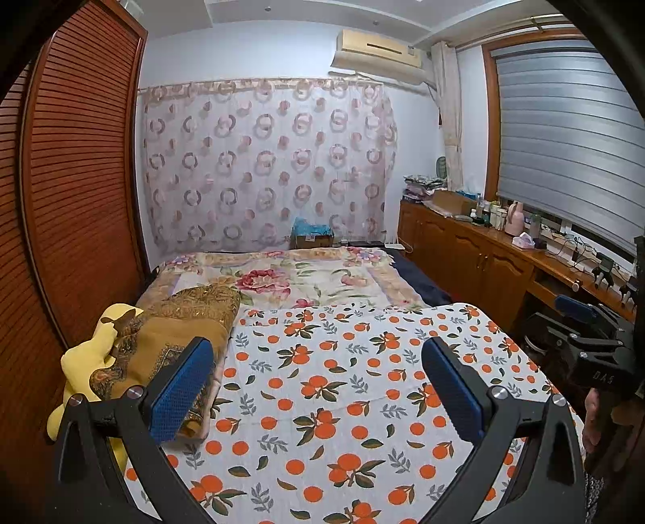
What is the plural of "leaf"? Leaves
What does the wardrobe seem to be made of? Brown wood
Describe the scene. This is a bedroom with a bed covered in floral and leafy fabrics, seen between two dark gripper jaws. A slatted wardrobe stands on the left, and a long cabinet with various items on top runs below a window on the right. A patterned curtain hangs on the back wall beneath an air conditioner.
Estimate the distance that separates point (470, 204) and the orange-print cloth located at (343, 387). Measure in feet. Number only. 6.0
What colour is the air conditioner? The air conditioner is cream.
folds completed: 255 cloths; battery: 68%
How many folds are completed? 255 cloths
